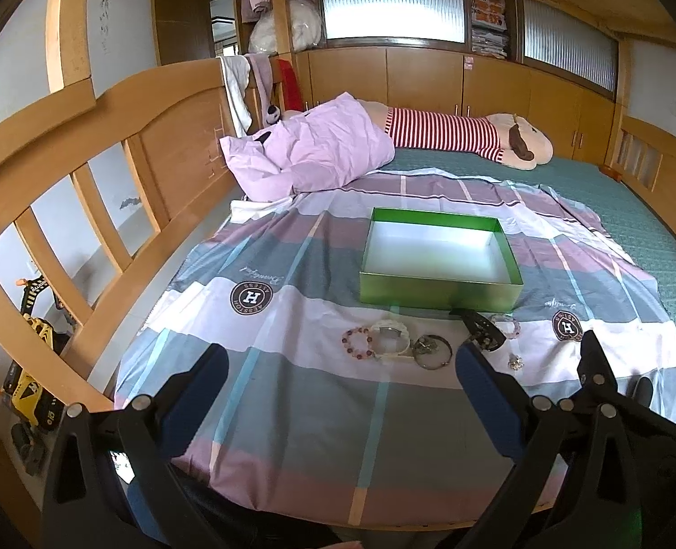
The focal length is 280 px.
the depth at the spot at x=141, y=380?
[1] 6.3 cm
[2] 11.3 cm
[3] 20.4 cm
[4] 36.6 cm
4
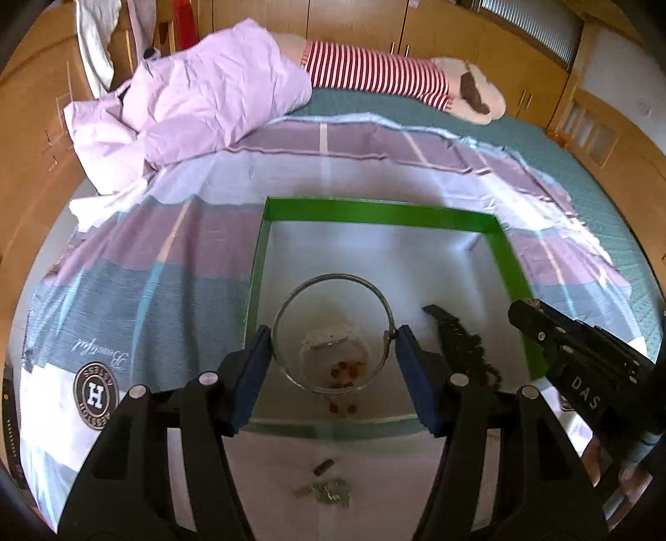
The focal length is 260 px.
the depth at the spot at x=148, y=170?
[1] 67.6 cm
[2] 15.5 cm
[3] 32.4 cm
3
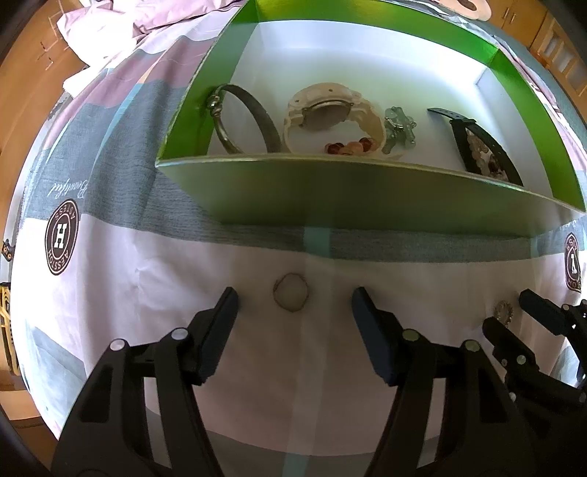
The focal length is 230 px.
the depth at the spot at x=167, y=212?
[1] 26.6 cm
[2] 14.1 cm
2
